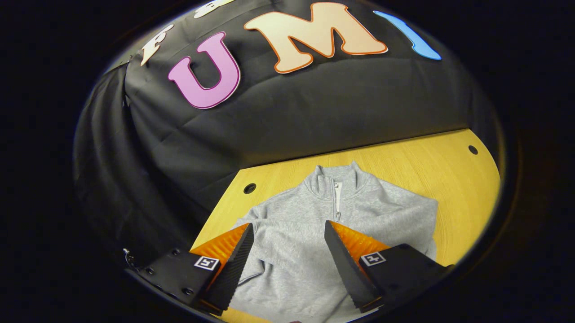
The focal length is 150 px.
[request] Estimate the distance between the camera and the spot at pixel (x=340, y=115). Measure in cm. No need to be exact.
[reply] 40 cm
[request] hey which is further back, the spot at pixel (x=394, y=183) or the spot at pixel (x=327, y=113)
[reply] The spot at pixel (x=327, y=113)
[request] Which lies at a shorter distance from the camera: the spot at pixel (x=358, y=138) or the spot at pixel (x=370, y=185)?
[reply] The spot at pixel (x=370, y=185)
